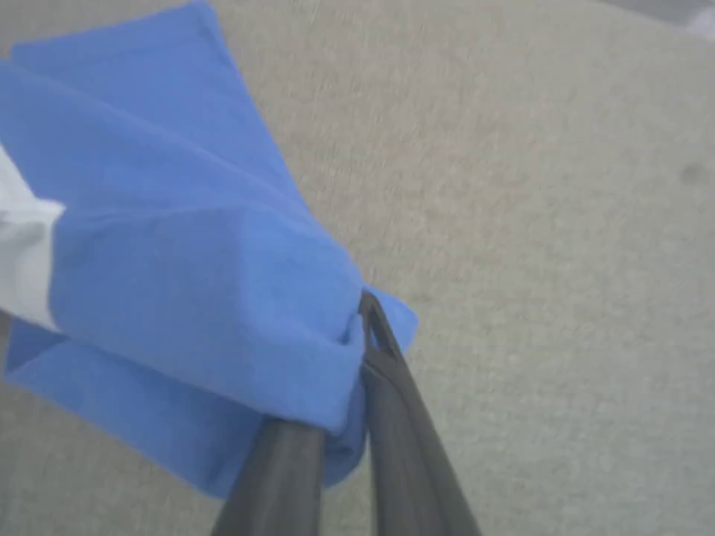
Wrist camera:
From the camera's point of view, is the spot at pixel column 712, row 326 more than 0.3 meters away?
no
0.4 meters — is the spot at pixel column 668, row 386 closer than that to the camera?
yes
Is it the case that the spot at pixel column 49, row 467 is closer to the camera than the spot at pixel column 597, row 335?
yes
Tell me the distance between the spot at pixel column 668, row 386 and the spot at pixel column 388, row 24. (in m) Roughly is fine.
0.23
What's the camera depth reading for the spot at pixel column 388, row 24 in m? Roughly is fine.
0.21
